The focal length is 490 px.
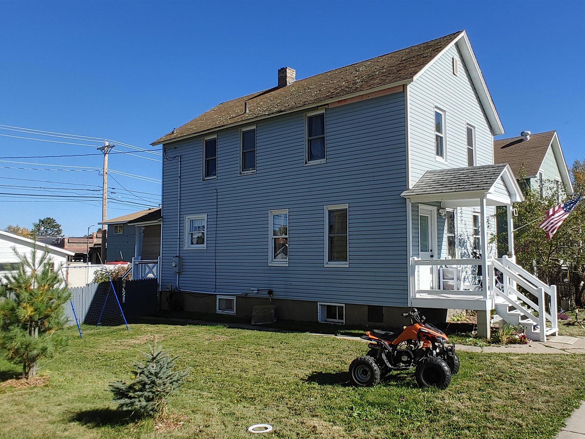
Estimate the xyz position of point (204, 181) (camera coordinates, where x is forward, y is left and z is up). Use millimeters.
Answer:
(17529, 2981, 1335)

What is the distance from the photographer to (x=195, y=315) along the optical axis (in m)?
17.0

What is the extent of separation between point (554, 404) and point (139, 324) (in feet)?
41.8

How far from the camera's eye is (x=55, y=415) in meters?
6.34

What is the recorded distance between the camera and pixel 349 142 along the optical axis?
13251 millimetres

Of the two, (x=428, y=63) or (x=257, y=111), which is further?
(x=257, y=111)

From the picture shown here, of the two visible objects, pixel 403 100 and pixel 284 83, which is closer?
pixel 403 100

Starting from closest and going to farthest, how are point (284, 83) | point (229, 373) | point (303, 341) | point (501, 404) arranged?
point (501, 404), point (229, 373), point (303, 341), point (284, 83)

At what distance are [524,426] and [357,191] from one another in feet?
27.4

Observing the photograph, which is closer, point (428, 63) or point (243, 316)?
point (428, 63)

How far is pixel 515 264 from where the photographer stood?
41.8 ft

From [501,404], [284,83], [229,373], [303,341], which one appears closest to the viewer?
[501,404]

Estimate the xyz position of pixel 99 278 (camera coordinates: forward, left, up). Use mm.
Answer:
(20424, 7531, -2313)

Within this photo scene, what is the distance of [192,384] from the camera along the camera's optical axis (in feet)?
25.4

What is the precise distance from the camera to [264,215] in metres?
15.3

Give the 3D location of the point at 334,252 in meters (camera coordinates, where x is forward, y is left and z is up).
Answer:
(13.47, -1.17, -0.90)

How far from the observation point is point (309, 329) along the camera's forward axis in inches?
507

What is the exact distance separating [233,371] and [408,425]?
385 cm

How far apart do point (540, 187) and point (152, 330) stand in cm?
1517

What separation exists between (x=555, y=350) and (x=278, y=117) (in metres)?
9.89

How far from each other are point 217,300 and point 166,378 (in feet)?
36.3

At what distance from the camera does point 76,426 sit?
19.3ft

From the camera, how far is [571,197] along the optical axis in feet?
55.3
